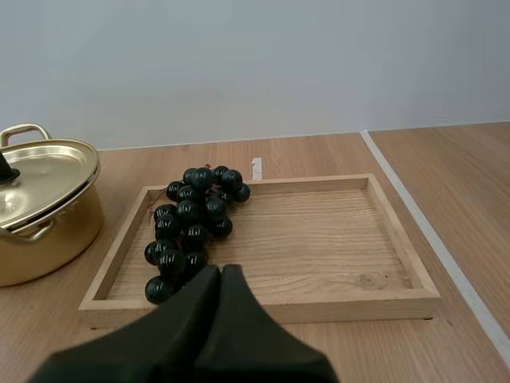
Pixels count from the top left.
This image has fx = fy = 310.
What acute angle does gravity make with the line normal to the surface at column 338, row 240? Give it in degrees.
1
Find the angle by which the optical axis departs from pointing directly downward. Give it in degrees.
54
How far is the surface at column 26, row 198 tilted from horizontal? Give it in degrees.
7
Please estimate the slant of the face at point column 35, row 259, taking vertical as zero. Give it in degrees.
13
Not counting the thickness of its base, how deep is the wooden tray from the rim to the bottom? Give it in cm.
1.5
